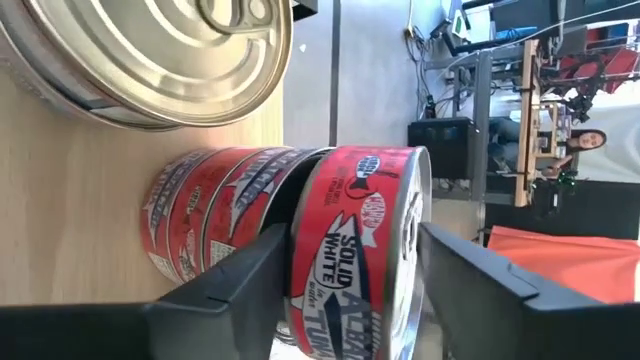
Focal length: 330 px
Input: Of pixel (415, 240) and pixel (47, 273), is the latter farther from the camera? Answer yes or no.
Output: Yes.
Input: What's the 3D distance the larger silver-lidded tin seen at (151, 54) to the red solid-white-albacore tin seen at (355, 251)? (in cm) Round it.
Output: I'd say 8 cm.
Input: Check: the red solid-white-albacore tin seen at (355, 251) nearer than 4 cm to camera? Answer yes or no.
Output: No.
Input: Tell me how far into the scene the larger silver-lidded tin seen at (151, 54) sits, measured from the camera. (in cm) Round it.
Output: Depth: 9 cm.
